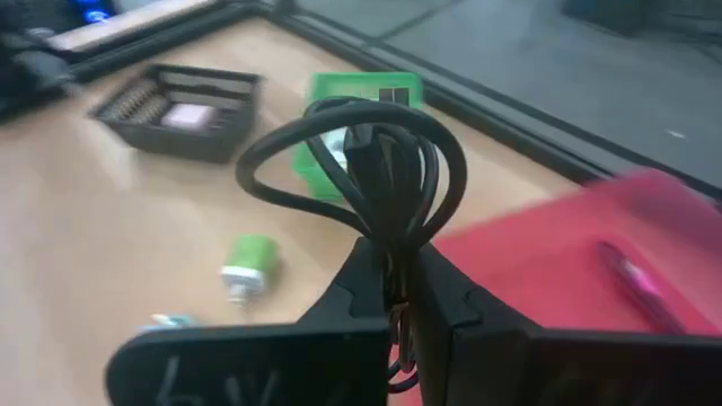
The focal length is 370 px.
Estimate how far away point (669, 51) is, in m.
2.241
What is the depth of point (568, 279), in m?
0.307
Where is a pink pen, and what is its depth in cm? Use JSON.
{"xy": [640, 288], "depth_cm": 28.5}
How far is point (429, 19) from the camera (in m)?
2.627
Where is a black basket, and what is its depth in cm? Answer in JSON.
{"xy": [169, 85], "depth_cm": 45.5}
